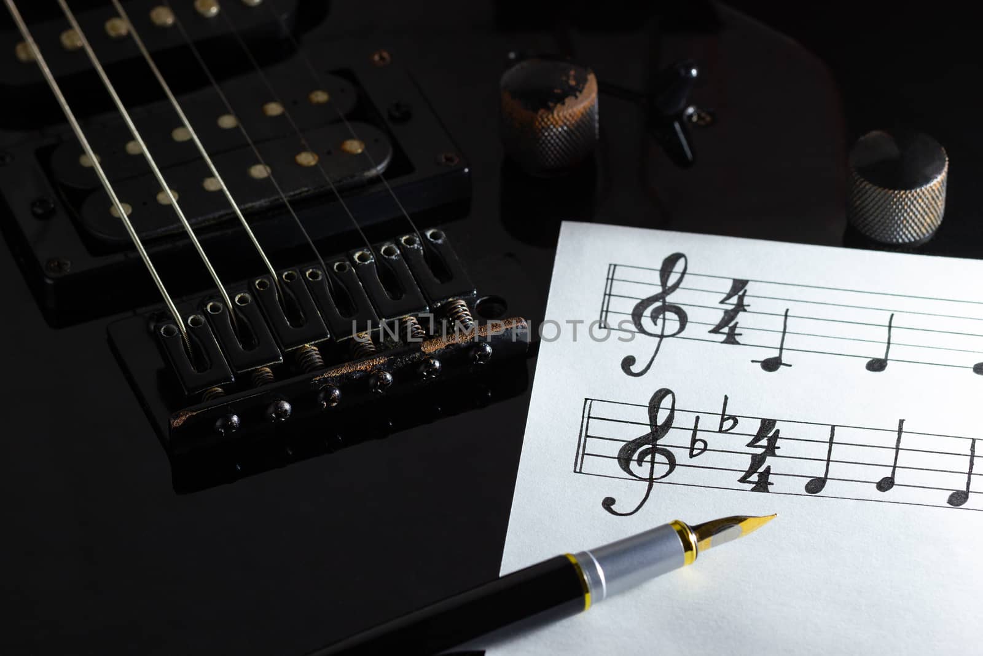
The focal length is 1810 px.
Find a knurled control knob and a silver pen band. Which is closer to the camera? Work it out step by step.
Knurled control knob: at (548, 115), depth ≈ 35.4 cm
Silver pen band: at (636, 559), depth ≈ 30.1 cm
Compare the depths: 30.1 < 35.4
Closer: silver pen band
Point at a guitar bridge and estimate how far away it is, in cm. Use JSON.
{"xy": [313, 346], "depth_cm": 32.7}
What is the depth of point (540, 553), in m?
0.309
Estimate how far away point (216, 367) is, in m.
0.323
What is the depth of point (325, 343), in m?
0.329
